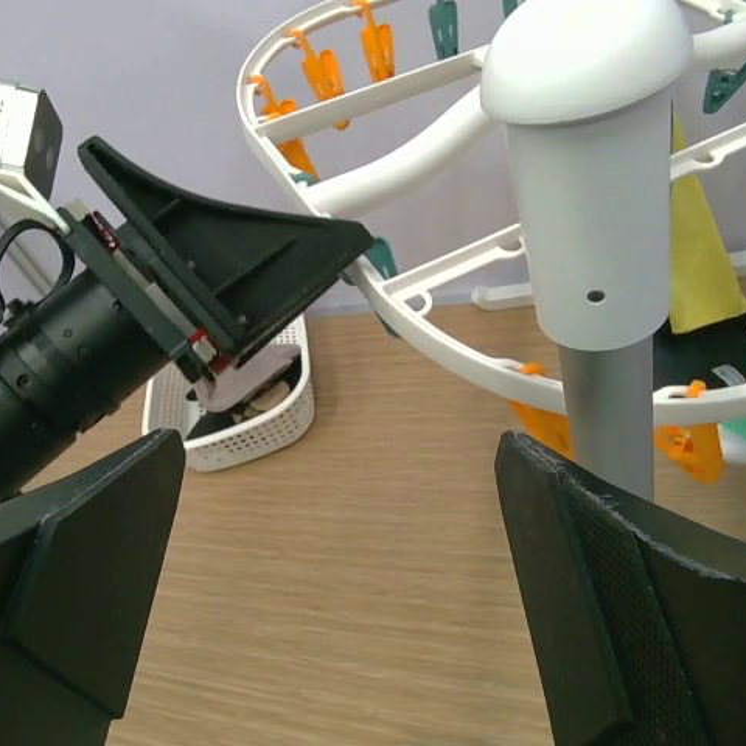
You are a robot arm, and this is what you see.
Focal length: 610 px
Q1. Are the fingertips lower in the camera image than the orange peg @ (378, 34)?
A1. yes

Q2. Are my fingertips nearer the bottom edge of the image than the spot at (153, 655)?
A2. no

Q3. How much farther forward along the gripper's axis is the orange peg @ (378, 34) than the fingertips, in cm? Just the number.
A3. 39.2

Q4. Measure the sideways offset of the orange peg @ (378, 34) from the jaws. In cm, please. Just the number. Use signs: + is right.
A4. +2.4

